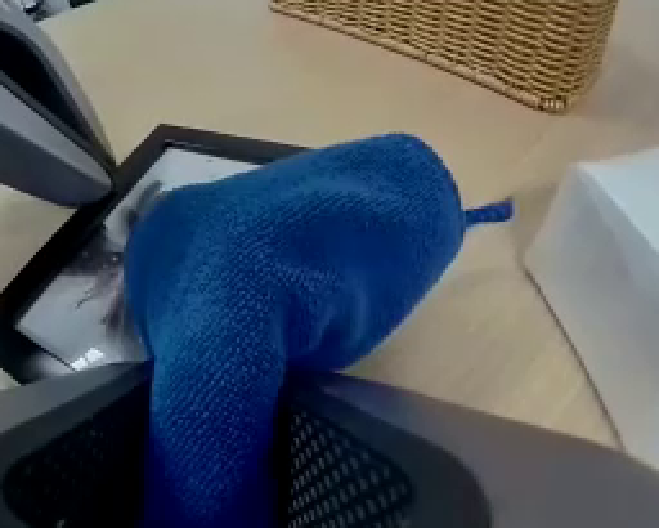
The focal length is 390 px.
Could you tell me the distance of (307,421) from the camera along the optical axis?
83 mm

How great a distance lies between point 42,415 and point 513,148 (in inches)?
9.41

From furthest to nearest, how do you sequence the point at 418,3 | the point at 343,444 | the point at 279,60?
the point at 279,60 → the point at 418,3 → the point at 343,444

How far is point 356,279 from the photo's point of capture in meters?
0.106

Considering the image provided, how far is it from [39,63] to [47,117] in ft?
0.114

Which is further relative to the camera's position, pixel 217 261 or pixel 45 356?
pixel 45 356

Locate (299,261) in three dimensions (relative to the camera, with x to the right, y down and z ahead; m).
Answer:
(-0.007, -0.001, 0.094)

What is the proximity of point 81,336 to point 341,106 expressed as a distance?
19.6 cm

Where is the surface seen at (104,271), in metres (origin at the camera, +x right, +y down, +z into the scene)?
(-0.091, 0.006, 0.143)

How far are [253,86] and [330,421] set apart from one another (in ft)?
0.784

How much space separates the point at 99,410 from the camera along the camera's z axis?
0.066 m

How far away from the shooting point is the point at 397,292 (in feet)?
0.378

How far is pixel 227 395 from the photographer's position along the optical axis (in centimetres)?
7.9

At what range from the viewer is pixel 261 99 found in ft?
0.791

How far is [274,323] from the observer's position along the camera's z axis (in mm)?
87

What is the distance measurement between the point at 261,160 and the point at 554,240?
132 millimetres

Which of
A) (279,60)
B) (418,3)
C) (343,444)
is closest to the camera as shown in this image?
(343,444)

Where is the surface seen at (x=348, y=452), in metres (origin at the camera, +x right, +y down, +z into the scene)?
(0.005, 0.035, 0.074)

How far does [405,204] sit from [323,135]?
0.123 metres

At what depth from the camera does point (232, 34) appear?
315mm

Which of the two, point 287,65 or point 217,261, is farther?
point 287,65

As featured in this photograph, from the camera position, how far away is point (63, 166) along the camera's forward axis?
0.125 m

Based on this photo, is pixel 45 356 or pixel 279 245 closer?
pixel 279 245
